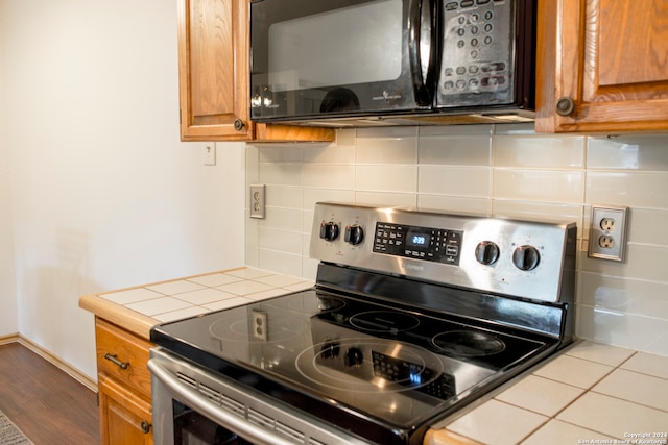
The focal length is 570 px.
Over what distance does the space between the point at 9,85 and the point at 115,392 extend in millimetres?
2789

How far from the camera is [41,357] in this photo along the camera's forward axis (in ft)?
11.3

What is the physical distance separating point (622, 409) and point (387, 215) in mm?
704

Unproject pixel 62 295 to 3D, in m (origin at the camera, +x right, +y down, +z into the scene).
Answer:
(-1.54, 0.41, 3.21)

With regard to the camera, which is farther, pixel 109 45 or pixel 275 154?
pixel 109 45

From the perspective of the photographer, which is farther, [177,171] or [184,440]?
[177,171]

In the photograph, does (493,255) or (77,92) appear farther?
(77,92)

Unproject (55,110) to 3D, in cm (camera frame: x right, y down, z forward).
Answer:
(-153, -61, 311)

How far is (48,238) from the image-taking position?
329cm

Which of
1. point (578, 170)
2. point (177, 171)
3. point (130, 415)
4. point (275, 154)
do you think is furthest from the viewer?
point (177, 171)

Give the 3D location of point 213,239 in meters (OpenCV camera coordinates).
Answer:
(-0.45, 0.06, 2.13)

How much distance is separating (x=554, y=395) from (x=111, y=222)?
233 cm

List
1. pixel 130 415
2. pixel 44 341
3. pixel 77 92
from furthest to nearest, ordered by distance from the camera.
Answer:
1. pixel 44 341
2. pixel 77 92
3. pixel 130 415

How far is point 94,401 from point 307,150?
1.94 m

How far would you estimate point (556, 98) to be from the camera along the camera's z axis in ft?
3.13

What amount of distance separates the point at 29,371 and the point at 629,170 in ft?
10.8

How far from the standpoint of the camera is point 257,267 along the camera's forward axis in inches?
76.3

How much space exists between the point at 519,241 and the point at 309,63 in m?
0.60

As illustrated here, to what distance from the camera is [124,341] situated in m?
1.43

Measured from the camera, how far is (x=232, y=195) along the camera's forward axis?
6.68ft

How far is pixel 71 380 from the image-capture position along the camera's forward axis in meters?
3.10

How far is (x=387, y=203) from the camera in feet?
5.09

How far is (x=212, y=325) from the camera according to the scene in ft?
4.19
